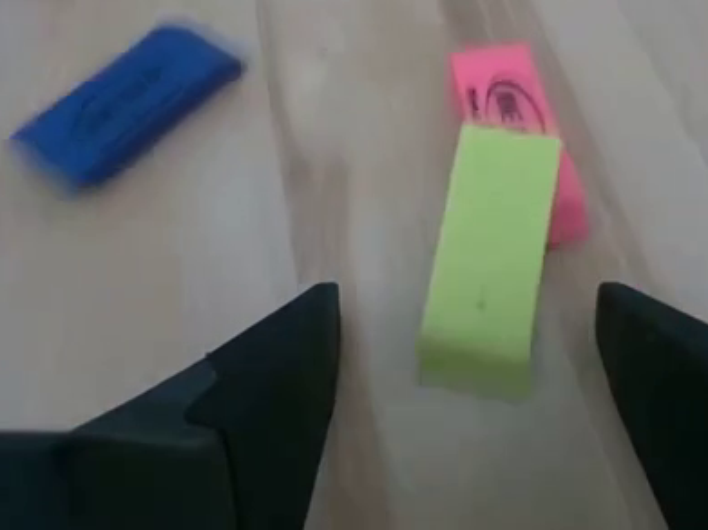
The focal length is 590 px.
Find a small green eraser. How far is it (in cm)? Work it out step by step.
Location: (477, 333)
Edge pixels: (471, 389), (505, 131)
Size in pixels = sqrt((505 - 471)**2 + (389 - 131)**2) = 260 px
Real size ~ 4.9 cm
Depth = focal length * real size / size in pixels = 590 * 4.9 / 260 = 11.1 cm
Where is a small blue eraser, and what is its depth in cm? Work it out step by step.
Location: (86, 138)
Edge pixels: (45, 168), (212, 44)
Size in pixels = sqrt((212 - 45)**2 + (168 - 44)**2) = 208 px
Real size ~ 4.6 cm
Depth = focal length * real size / size in pixels = 590 * 4.6 / 208 = 13.0 cm
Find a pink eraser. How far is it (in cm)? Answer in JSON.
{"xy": [500, 98], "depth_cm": 13.1}
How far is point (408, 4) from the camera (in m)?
0.15
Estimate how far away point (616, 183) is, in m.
0.13
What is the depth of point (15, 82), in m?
0.14
